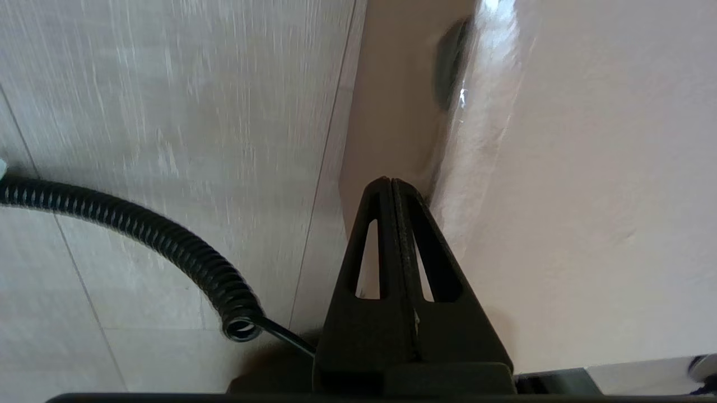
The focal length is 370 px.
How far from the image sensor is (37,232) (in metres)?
0.28

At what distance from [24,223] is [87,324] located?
13.6 cm

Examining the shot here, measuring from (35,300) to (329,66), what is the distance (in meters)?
0.34

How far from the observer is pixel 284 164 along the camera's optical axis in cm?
28.4

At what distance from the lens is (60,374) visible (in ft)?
1.31

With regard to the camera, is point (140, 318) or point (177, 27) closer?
point (177, 27)

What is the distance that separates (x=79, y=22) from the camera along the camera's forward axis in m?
0.20

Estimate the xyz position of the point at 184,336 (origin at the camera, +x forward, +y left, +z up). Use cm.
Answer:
(40.1, 19.3, -14.4)

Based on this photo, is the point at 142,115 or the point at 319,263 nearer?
the point at 142,115

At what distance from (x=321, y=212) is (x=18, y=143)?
213 millimetres

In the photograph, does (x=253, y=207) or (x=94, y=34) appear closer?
(x=94, y=34)

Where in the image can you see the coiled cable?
[168,241]

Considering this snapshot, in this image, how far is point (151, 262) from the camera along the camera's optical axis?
1.060 feet

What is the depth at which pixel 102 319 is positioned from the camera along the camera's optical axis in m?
0.36

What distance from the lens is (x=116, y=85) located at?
0.22m

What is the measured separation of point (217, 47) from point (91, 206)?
5.14 inches

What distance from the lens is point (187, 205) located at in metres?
0.29

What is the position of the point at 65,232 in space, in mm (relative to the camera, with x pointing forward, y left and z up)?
(284, 231, -20)
